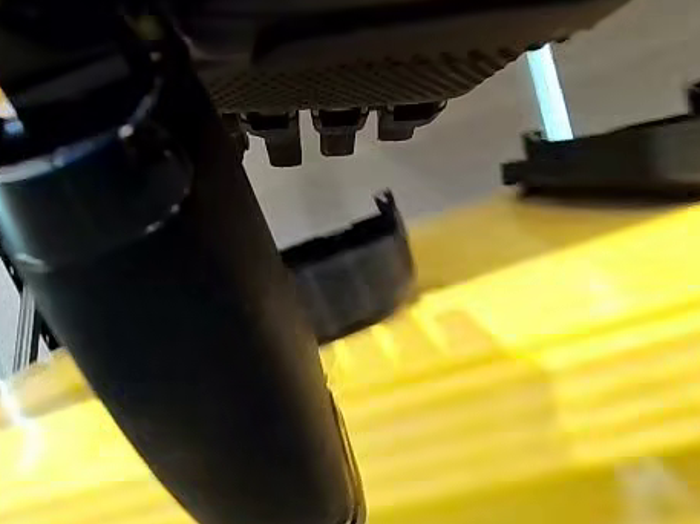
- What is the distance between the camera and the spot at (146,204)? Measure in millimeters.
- 53 millimeters or so.
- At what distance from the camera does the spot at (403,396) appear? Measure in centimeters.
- Maybe 15 centimeters.
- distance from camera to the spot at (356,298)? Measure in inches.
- I'd estimate 7 inches.
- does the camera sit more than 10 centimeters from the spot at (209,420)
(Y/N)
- N
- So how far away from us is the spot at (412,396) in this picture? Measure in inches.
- It's 6 inches away.
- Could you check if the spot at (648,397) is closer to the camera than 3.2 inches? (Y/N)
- N
